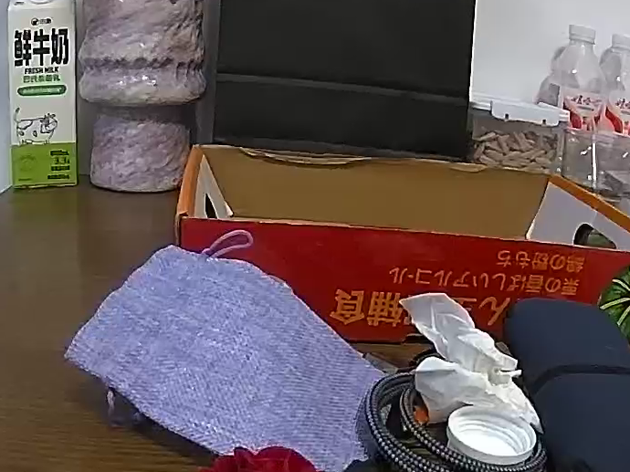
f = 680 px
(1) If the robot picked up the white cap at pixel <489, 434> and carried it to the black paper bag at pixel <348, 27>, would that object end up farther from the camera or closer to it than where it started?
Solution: farther
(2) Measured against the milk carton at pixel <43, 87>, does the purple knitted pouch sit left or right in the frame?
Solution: right
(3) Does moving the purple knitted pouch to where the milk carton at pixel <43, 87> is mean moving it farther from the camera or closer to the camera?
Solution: farther
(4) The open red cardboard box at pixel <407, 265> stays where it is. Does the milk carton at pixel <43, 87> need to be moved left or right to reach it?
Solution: right
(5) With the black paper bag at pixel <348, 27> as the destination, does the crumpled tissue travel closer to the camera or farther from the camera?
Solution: farther
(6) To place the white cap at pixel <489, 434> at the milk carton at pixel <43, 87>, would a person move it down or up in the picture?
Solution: up
